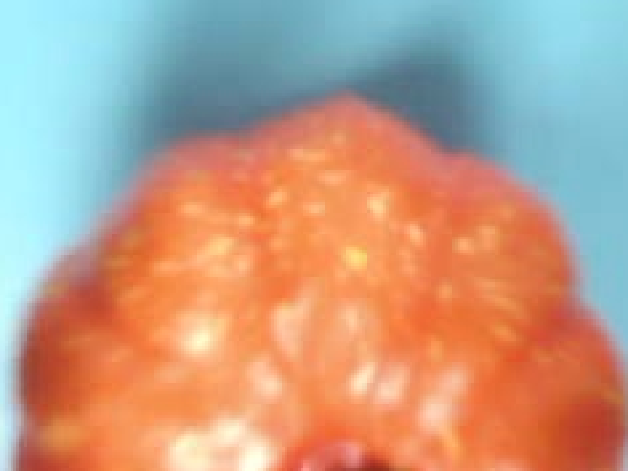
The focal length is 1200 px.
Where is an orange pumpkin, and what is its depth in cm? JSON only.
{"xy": [325, 302], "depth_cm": 13.4}
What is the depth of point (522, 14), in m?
0.189
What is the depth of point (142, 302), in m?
0.137
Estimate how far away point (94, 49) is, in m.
0.193
